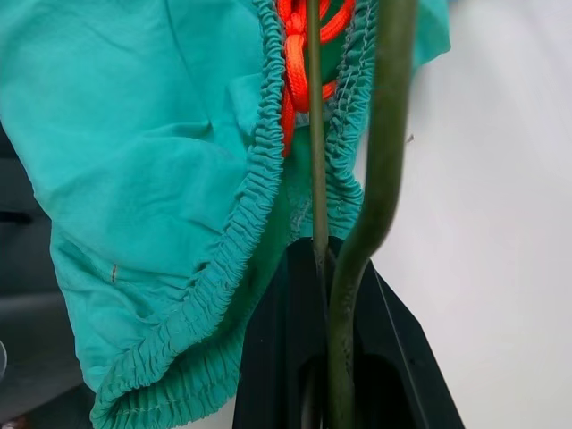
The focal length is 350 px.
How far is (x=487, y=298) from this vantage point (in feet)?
0.594

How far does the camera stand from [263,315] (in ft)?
0.215

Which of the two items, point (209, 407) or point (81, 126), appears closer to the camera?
point (209, 407)

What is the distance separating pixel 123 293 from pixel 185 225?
0.093ft

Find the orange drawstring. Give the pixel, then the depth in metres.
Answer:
(300, 54), 0.098 metres

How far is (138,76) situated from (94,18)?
3.2cm

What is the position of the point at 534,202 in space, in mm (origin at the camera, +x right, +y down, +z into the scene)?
(144, -7, 199)

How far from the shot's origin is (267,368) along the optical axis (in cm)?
5.7

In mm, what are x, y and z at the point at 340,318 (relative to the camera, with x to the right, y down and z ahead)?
(10, 19, 62)

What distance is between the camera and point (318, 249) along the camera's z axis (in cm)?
8.2

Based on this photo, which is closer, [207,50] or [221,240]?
[221,240]

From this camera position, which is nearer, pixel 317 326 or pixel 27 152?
pixel 317 326

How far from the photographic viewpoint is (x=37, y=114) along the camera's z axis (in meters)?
0.134

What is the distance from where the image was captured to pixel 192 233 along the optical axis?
0.117 metres

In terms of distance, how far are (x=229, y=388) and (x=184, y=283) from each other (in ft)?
0.104

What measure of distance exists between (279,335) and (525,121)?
21.9 centimetres

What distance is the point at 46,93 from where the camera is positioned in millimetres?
136

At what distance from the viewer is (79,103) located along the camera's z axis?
0.135 m
